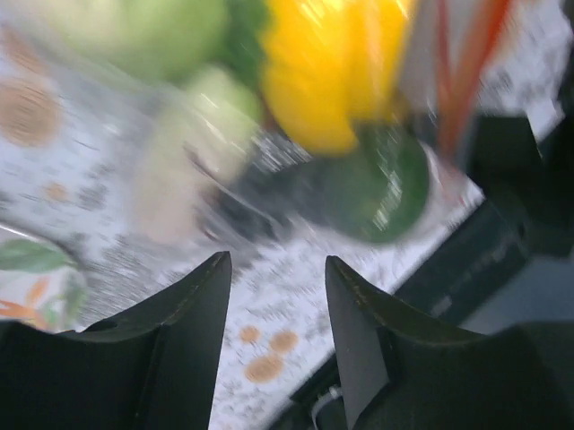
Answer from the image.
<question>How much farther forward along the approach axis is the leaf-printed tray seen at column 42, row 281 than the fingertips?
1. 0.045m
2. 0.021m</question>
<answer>1. 0.045m</answer>
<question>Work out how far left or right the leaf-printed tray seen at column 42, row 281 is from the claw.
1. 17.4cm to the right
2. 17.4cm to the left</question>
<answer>2. 17.4cm to the left</answer>
